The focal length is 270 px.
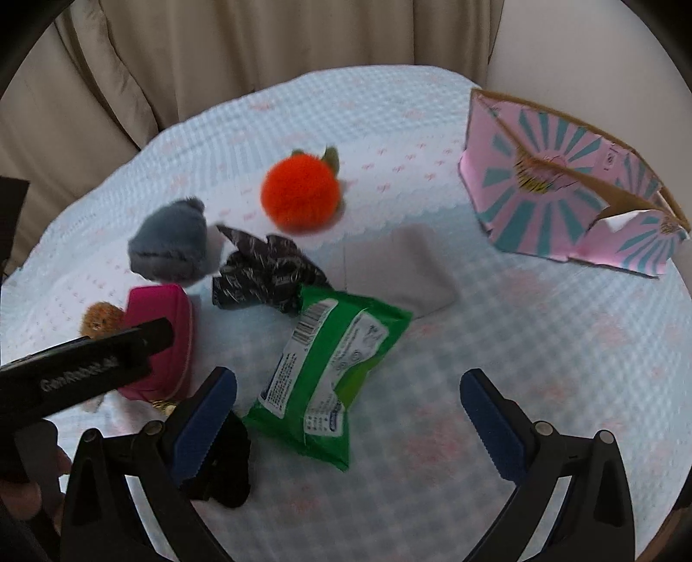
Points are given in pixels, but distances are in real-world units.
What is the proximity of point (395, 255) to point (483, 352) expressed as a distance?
10.8 cm

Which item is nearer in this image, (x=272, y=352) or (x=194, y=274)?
(x=272, y=352)

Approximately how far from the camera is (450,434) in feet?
0.477

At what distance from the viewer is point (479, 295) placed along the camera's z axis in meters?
0.195

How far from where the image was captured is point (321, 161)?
0.217 metres

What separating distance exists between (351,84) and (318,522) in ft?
2.098

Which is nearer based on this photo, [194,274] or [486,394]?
[486,394]

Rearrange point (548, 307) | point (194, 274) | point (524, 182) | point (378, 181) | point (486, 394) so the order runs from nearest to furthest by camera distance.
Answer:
point (486, 394) → point (524, 182) → point (548, 307) → point (194, 274) → point (378, 181)

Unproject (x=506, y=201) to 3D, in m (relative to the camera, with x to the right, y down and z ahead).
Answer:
(0.130, -0.076, 0.176)

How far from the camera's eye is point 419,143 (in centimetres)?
31.3

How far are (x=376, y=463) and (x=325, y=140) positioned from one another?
1.259ft

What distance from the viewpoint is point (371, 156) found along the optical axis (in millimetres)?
304

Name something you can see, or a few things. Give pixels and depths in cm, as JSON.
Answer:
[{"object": "pale grey folded cloth", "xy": [406, 268], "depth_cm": 21.5}, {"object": "green wipes pack", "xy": [333, 376], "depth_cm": 14.3}]

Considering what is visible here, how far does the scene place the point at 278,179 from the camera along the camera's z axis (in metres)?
0.208

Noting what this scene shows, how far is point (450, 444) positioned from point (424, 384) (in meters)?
0.046

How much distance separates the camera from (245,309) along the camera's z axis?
21.1cm

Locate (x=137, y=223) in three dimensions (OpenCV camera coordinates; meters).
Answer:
(-0.326, -0.113, 0.310)

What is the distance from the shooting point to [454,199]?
0.832 ft
